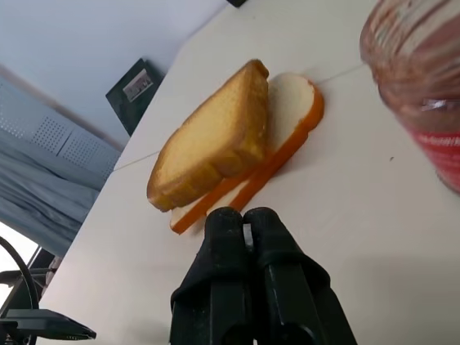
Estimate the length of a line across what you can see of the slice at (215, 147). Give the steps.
Physical size ≈ 13.0 cm
Endpoints: (153, 205), (267, 100)
Size in the image = √((267 − 153)² + (205 − 100)²) = 155 px
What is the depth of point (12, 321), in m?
0.211
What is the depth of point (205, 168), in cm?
24.1
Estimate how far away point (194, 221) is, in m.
0.271
